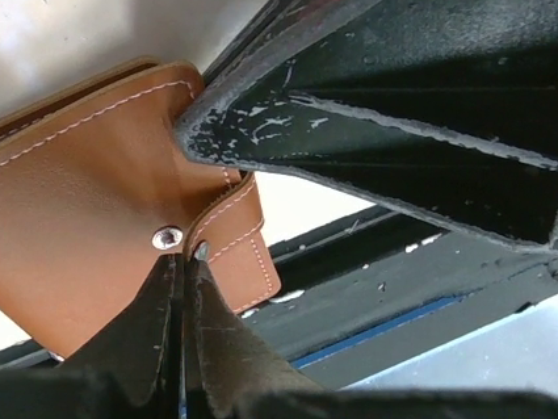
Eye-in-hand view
**Pixel (196, 162) further away than pixel (397, 318)? Return a boolean.**
false

**Pixel (533, 112) further away than pixel (125, 146)? Return a boolean.**
false

**Pixel (88, 58) further away than pixel (359, 230)? Return a boolean.**
false

